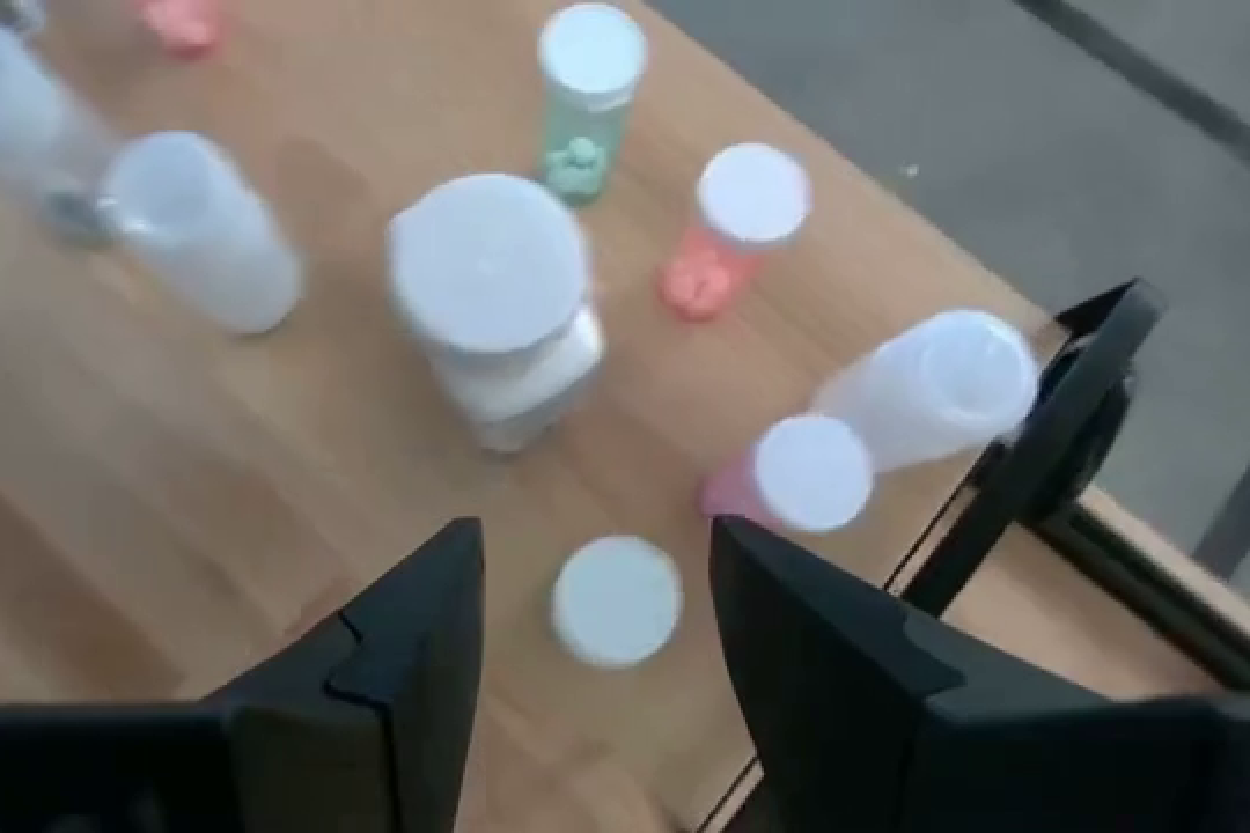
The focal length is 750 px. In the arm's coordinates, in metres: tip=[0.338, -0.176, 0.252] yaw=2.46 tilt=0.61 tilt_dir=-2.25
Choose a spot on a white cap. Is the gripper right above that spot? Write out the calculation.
White cap: at (619, 588)
Spot straight below the gripper: (588, 567)
Offset right in the picture ≈ 0.006 m
Offset up in the picture ≈ -0.004 m
Picture right, in the arm's axes = (cos(yaw), sin(yaw)) = (cos(2.46), sin(2.46)) = (-0.777, 0.630)
Picture up, in the arm's axes = (-sin(yaw), cos(yaw)) = (-0.630, -0.777)
Move = offset right * picture right + offset up * picture up = 0.006 * (-0.777, 0.630) + (-0.004) * (-0.630, -0.777) = (-0.002, 0.007) m
Goal = tip + move = (0.338, -0.176) + (-0.002, 0.007) = (0.336, -0.169) m
Distance to move = sqrt((-0.002)^2 + 0.007^2) = 0.007 m
Lined up (within 0.02 m)? 0.007 < 0.02, so yes
